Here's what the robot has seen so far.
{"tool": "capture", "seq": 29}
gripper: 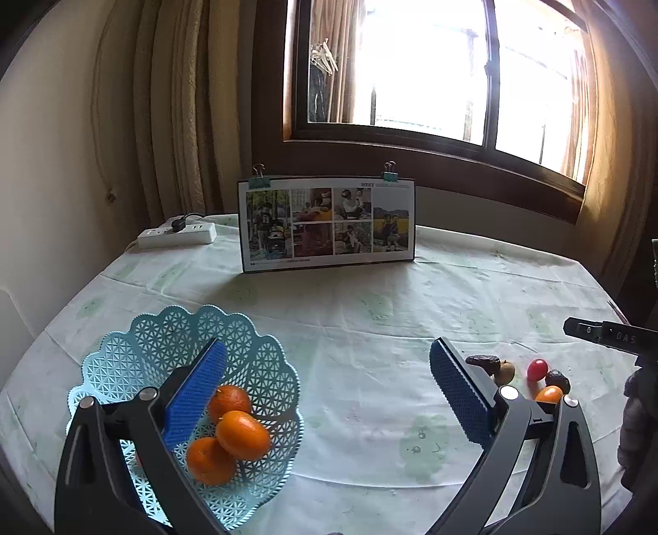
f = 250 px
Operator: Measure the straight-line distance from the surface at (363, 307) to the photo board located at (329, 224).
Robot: 5.6 inches
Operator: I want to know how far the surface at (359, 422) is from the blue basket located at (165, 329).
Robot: 8.4 inches
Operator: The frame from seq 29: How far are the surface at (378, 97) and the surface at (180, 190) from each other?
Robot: 31.0 inches
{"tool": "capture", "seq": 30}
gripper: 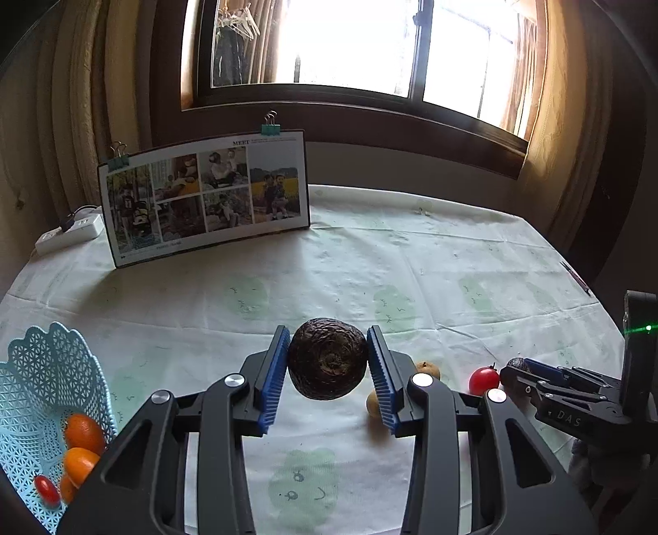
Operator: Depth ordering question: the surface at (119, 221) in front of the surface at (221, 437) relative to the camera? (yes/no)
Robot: no
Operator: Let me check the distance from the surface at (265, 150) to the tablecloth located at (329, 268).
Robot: 7.0 inches
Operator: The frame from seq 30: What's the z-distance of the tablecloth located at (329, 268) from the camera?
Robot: 11.9 inches
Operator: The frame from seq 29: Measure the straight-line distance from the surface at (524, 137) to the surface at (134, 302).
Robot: 49.6 inches
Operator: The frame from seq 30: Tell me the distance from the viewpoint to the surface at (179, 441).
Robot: 2.2 inches
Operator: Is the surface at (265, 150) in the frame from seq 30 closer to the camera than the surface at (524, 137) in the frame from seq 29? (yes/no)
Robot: yes
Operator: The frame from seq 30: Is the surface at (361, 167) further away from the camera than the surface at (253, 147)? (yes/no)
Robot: yes
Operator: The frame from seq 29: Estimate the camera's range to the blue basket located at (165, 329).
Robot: 8.7 inches
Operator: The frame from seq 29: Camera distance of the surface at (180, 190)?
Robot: 27.4 inches
